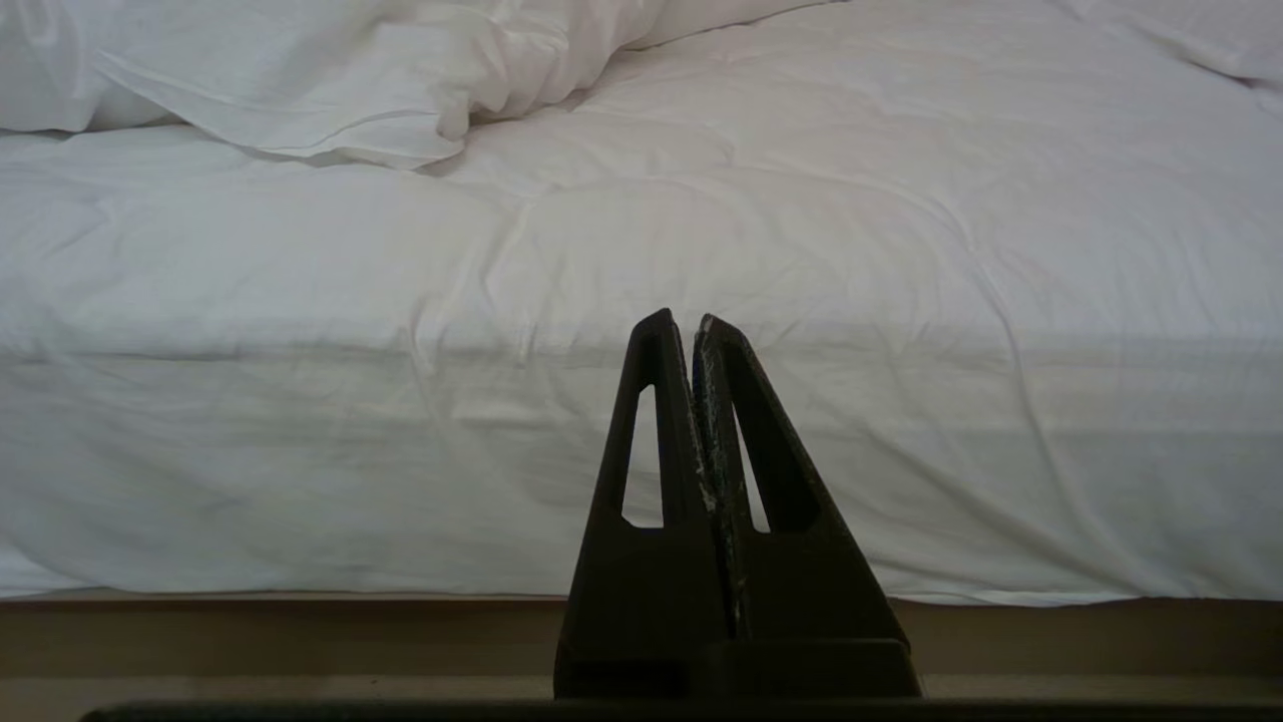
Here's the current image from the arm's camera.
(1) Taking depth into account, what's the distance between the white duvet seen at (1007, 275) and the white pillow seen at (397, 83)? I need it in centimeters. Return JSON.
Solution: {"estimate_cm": 45.9}
